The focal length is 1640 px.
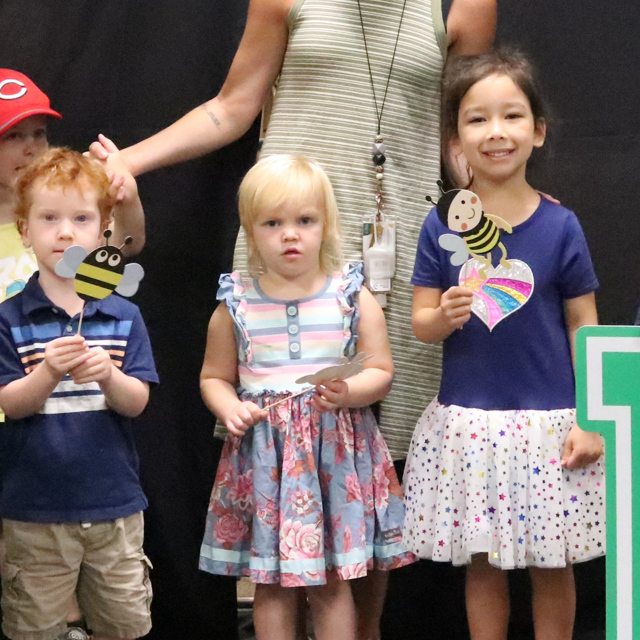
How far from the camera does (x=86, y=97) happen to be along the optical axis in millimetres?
2922

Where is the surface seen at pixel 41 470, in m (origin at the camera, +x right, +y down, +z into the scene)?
(-0.41, 0.22, 2.38)

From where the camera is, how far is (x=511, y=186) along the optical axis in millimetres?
2552

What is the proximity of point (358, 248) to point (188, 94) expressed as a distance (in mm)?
460

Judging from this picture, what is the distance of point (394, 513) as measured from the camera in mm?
2570

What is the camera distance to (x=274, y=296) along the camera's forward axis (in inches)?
101

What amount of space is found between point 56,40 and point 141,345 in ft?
2.45

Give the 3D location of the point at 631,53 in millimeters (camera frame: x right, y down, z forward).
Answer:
(556, -475, 2933)

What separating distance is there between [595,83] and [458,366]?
0.69 meters

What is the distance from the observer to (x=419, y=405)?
8.99 ft

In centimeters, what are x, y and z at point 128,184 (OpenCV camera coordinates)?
(-30, -22, 259)

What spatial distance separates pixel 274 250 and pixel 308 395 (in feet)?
0.75

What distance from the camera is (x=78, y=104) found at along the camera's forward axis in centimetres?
292

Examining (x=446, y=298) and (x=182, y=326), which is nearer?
(x=446, y=298)

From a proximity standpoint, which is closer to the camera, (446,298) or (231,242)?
(446,298)

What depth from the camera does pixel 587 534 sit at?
8.15 feet

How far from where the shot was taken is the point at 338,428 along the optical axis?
8.33 ft

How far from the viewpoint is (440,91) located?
2.74 meters

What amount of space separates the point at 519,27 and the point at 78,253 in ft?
3.53

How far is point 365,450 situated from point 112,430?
410 millimetres
